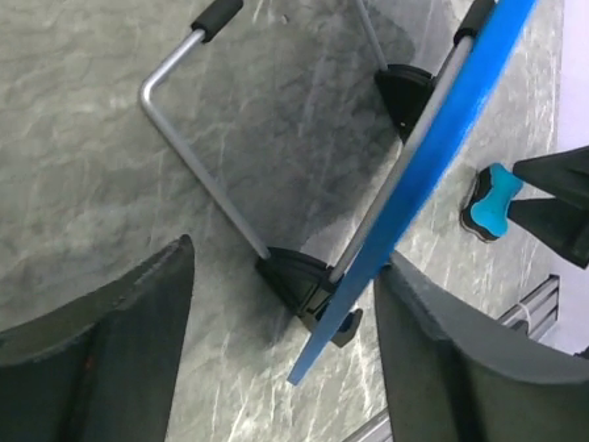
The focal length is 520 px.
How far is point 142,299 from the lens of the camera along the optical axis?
103mm

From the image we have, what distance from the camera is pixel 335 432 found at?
1.094 ft

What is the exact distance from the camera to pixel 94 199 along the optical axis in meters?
0.19

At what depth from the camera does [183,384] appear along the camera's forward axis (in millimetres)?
232

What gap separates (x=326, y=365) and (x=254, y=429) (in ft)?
0.21

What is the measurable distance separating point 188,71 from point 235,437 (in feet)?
0.58

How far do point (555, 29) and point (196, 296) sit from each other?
2.093 feet

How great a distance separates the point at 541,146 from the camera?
645 mm

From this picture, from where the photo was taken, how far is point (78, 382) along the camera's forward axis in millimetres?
75

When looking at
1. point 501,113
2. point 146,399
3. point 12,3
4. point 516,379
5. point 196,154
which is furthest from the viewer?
point 501,113

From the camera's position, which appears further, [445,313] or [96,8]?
[96,8]

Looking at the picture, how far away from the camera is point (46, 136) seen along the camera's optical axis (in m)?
0.17

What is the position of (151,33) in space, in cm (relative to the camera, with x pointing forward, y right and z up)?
(19.7, -5.6, 7.3)

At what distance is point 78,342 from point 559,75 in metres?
0.76

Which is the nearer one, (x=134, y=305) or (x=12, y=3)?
(x=134, y=305)

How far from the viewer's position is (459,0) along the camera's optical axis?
41.4cm

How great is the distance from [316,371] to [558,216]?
270 mm

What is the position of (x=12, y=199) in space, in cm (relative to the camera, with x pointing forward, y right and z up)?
(16.6, -9.1, 0.7)

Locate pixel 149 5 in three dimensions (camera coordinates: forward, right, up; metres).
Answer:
(0.195, -0.056, 0.083)

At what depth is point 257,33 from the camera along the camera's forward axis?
0.24 meters

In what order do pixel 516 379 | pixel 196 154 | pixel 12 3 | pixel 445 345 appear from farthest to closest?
pixel 196 154 > pixel 12 3 > pixel 445 345 > pixel 516 379

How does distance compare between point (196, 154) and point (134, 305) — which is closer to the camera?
point (134, 305)

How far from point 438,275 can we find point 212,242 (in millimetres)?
256
